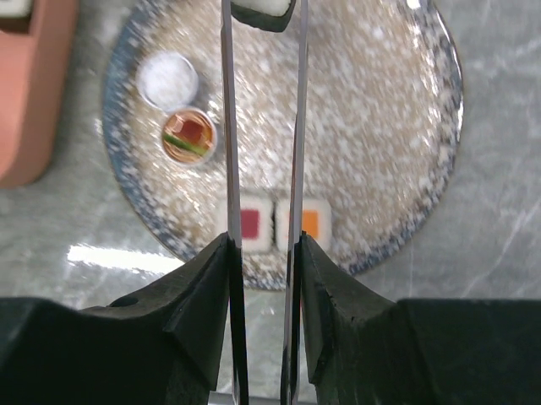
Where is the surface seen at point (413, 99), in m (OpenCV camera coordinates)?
(0.107, -0.079, 0.258)

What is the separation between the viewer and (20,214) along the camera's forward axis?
0.27 metres

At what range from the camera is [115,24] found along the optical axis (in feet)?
0.88

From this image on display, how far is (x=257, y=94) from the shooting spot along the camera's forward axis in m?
0.26

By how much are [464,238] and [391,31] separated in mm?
176

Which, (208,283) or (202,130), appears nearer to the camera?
(208,283)

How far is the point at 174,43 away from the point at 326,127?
0.448ft

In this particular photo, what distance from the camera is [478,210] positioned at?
270 mm

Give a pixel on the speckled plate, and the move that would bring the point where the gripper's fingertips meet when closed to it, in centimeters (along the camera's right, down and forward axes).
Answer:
(406, 168), offset (10.6, -4.4, 11.0)

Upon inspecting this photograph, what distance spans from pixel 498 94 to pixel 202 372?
30.1cm

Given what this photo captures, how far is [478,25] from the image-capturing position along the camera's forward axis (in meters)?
0.27

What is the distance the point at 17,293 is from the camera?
0.27 meters

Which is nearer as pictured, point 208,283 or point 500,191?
point 208,283

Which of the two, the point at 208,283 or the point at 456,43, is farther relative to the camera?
the point at 456,43

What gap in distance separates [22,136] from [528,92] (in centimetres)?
38.8

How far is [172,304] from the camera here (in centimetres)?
7.2

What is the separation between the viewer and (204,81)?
0.852 feet

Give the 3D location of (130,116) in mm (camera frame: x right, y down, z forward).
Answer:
(-114, -65, 257)
